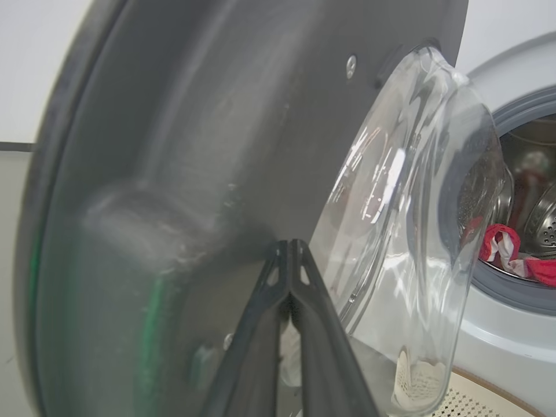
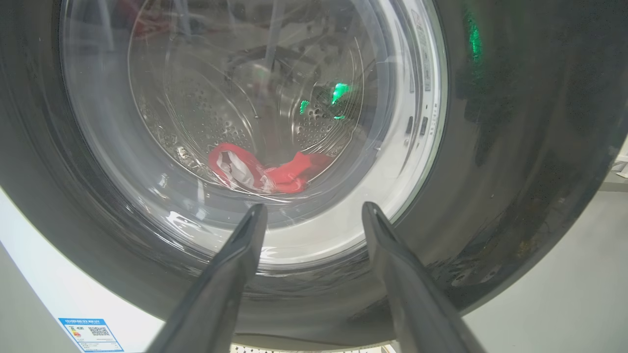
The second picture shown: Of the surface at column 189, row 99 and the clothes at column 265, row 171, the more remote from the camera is the clothes at column 265, row 171.
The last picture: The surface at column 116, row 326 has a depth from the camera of 37.9 centimeters.
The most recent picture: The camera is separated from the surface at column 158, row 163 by 30.4 centimeters.
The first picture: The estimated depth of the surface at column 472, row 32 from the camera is 36.0 centimeters.
